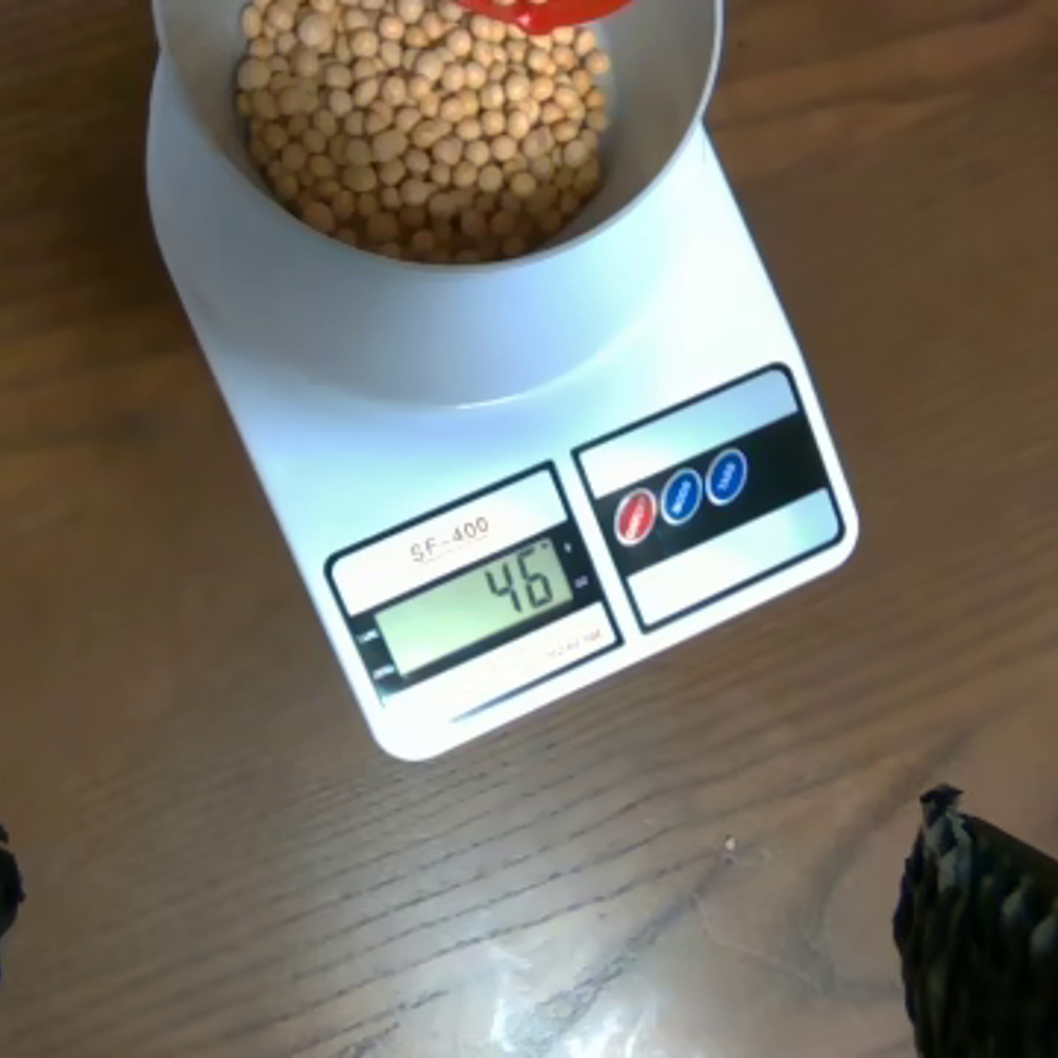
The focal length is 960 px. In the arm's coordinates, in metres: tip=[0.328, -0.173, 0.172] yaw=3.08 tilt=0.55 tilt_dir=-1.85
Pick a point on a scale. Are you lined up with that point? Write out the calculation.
Scale: pixel (545, 524)
Spot straight below the gripper: (376, 707)
Gap right in the image ≈ 0.044 m
Gap up in the image ≈ 0.049 m
Image right, in the arm's axes = (cos(yaw), sin(yaw)) = (cos(3.08), sin(3.08)) = (-0.998, 0.062)
Image up, in the arm's axes = (-sin(yaw), cos(yaw)) = (-0.062, -0.998)
Move = gap right * image right + gap up * image up = 0.044 * (-0.998, 0.062) + 0.049 * (-0.062, -0.998) = (-0.047, -0.046) m
Target = tip + move = (0.328, -0.173) + (-0.047, -0.046) = (0.281, -0.219) m
Distance to move = sqrt((-0.047)^2 + (-0.046)^2) = 0.066 m
Lined up (within 0.02 m)? 0.066 >= 0.02, so no
